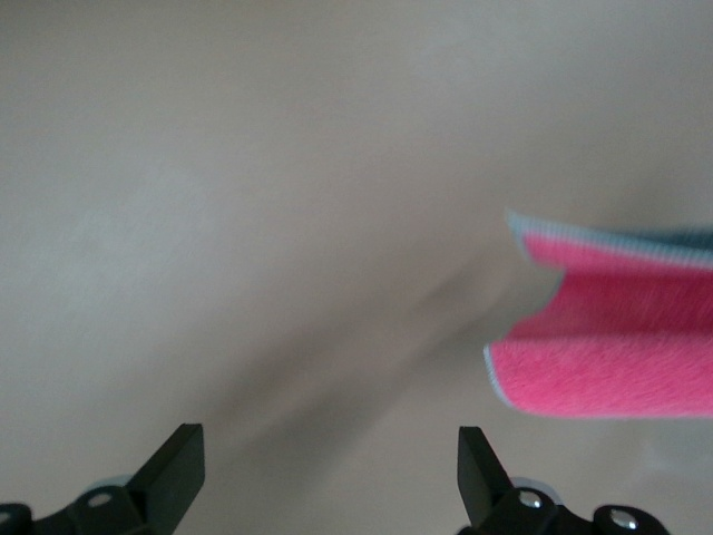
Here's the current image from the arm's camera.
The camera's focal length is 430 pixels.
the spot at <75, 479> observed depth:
33.7cm.
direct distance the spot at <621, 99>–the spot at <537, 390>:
49.2cm.
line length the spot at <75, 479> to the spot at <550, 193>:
55.8cm.
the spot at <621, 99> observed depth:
57.4cm.
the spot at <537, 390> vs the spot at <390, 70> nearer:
The spot at <537, 390>.
